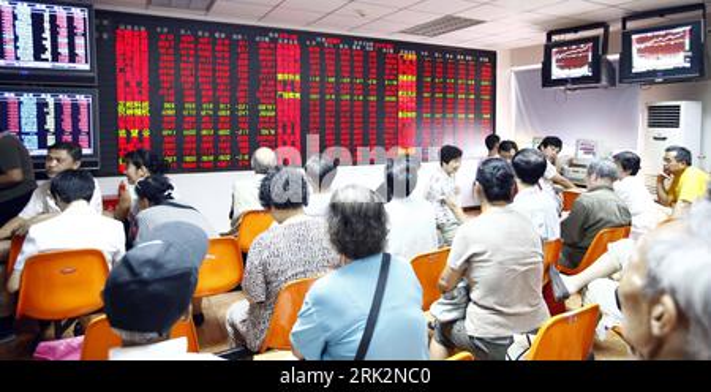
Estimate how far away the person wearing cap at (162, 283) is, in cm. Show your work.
Edge pixels: (171, 221), (134, 344)
Physical span ≈ 28.8 cm
Span in pixels = sqrt((171 - 134)^2 + (344 - 221)^2) = 128 px
Focal length ≈ 490 px
Distance from the camera = focal length * physical span / span in pixels = 490 * 28.8 / 128 = 110.2 cm
